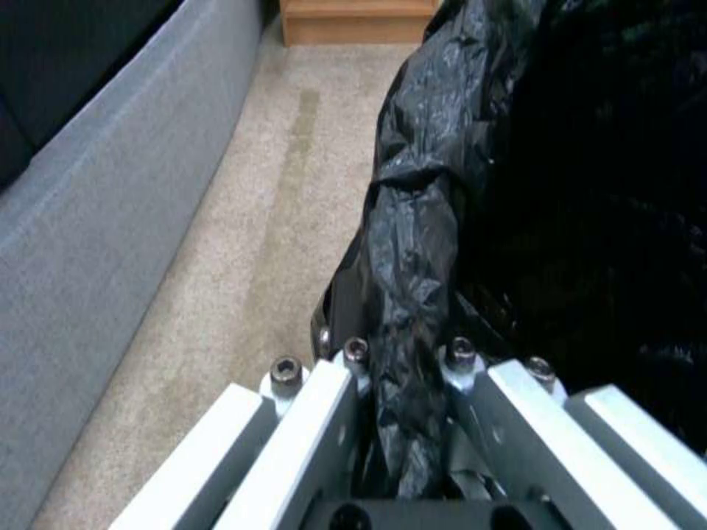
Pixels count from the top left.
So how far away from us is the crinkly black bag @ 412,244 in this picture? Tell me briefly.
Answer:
Around 11.1cm.
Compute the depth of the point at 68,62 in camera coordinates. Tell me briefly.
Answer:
Roughly 38.2cm.
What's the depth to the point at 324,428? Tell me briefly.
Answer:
Its depth is about 7.7cm.
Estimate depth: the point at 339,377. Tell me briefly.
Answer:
About 9.0cm from the camera.
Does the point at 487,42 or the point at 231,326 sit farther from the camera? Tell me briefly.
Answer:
The point at 231,326 lies farther out.
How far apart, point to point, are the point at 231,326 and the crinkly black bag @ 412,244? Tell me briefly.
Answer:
Looks like 40.3cm.
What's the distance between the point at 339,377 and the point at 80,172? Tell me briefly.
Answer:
40.6cm
